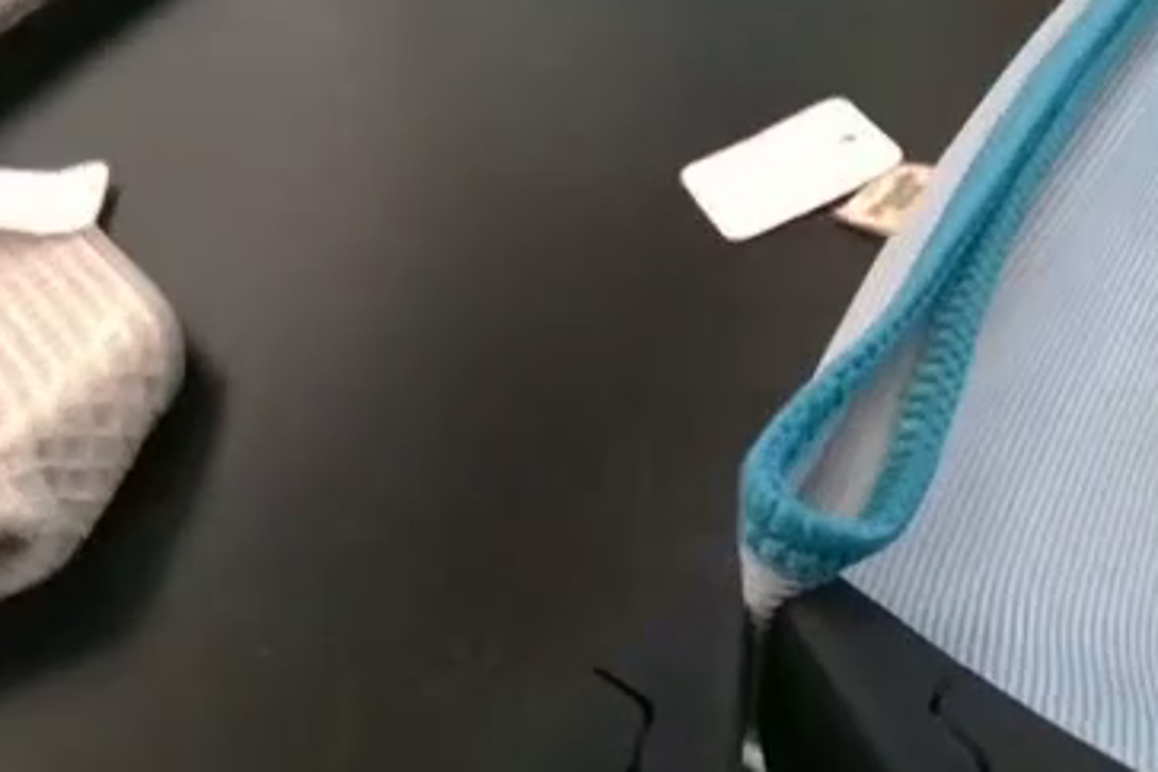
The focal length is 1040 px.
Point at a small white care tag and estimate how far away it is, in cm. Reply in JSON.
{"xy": [776, 177], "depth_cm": 27.0}
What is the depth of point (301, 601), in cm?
21.1
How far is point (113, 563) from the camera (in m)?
0.229
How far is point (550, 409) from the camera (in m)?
0.232
